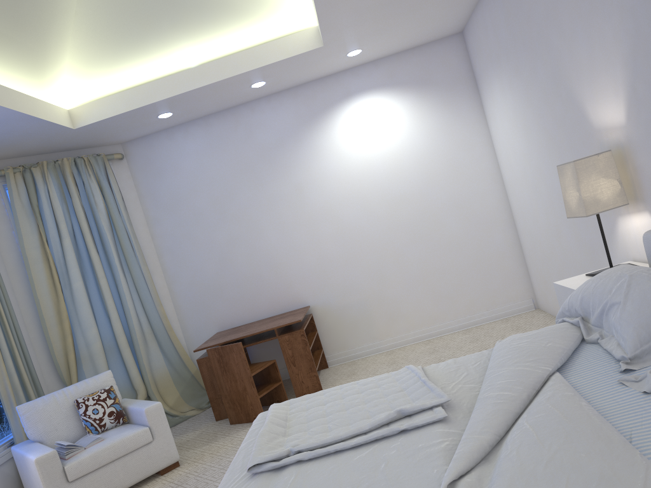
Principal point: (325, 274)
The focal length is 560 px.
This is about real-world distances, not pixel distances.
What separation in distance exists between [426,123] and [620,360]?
346cm

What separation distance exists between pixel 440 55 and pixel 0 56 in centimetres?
335

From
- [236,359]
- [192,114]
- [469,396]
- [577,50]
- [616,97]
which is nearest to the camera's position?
[469,396]

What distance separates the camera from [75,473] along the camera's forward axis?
10.8 ft

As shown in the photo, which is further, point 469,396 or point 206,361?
point 206,361

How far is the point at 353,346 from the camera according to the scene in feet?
16.9

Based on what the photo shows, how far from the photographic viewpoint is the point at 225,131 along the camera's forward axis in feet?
16.6

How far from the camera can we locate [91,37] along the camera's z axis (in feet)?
12.9

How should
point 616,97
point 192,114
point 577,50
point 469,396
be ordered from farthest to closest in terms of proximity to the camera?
point 192,114, point 577,50, point 616,97, point 469,396

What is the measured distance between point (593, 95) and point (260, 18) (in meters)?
2.41

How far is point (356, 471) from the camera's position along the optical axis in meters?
1.59

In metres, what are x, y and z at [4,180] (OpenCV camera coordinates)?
(-2.56, -0.75, 4.49)

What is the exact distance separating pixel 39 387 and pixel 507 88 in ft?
13.6

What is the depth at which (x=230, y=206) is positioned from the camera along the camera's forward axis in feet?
16.8

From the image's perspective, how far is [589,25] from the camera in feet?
8.68

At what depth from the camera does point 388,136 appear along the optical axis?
16.3 feet

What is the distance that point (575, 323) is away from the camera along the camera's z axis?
7.41 ft

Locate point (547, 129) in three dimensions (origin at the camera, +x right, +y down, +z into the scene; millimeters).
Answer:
(1402, -911, 3552)

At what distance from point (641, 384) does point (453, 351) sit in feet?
9.27

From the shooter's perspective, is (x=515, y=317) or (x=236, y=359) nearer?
(x=236, y=359)

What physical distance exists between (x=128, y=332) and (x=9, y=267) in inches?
41.7

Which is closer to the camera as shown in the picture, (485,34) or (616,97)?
(616,97)

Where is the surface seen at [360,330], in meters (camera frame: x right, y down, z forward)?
(0.32, 0.51, 5.14)
